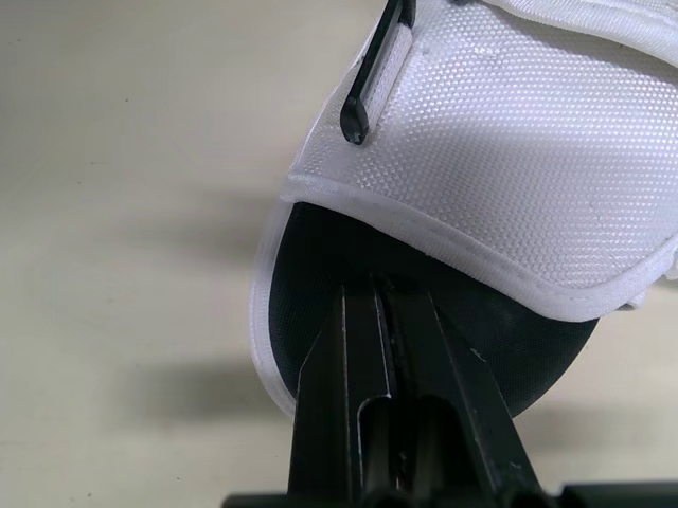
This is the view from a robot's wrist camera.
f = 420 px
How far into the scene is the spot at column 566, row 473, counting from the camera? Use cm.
about 11.4 cm
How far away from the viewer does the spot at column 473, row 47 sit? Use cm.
about 9.7 cm
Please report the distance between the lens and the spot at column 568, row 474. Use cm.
about 11.4 cm
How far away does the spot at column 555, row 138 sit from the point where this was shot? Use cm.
about 9.6 cm
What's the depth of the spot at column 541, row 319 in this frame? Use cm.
about 9.6 cm
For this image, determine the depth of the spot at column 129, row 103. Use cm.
about 11.1 cm
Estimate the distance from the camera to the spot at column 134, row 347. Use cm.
about 10.0 cm
